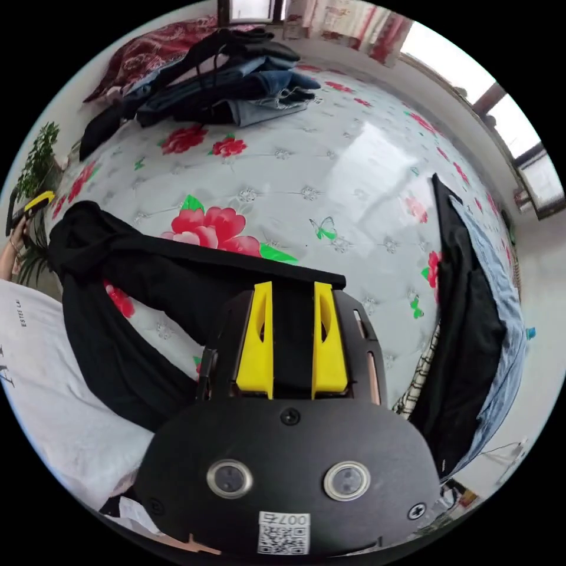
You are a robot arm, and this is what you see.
[INFO] pants in view: 1
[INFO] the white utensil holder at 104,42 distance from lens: not found
